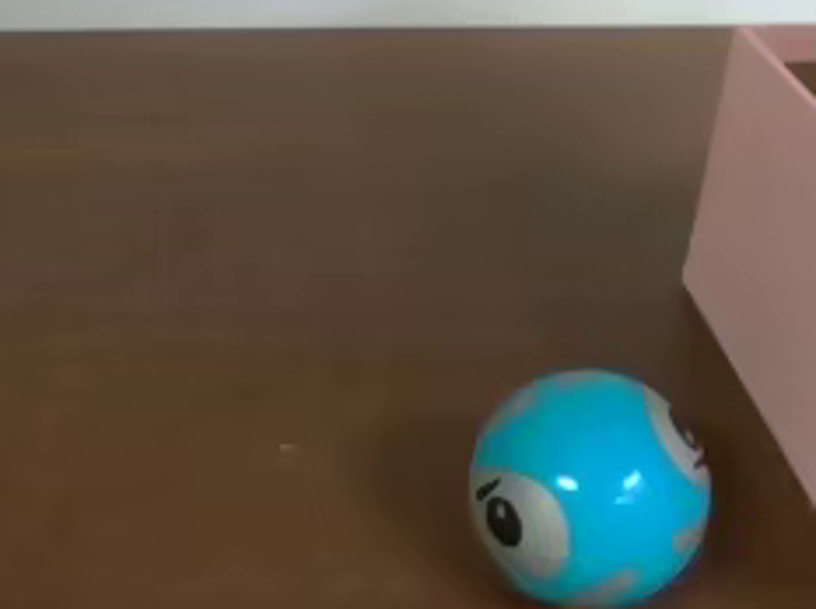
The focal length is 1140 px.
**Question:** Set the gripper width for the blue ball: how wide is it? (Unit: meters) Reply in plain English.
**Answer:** The blue ball has a width of 0.056 meters.

